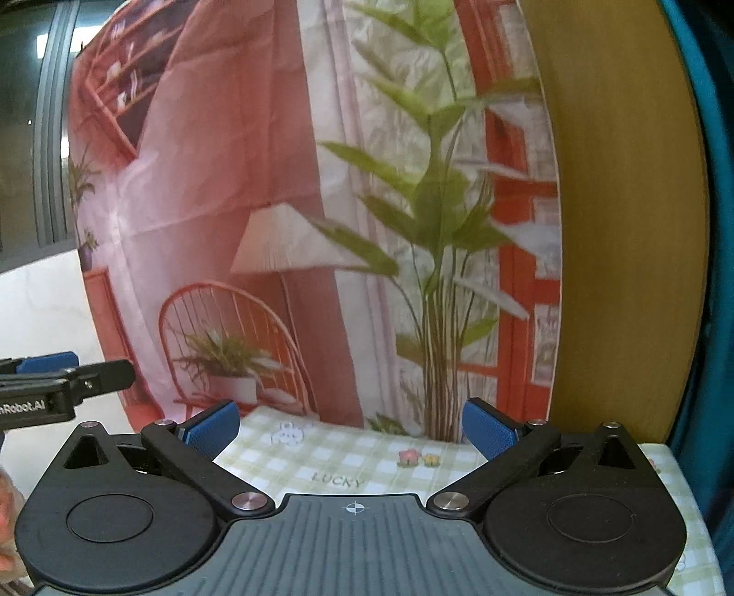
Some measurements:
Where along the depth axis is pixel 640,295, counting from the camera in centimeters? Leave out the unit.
44.5
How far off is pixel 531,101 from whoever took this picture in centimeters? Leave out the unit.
40.3
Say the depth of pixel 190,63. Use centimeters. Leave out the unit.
52.5
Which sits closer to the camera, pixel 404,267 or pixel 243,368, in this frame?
pixel 404,267
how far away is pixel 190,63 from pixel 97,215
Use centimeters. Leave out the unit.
49.9
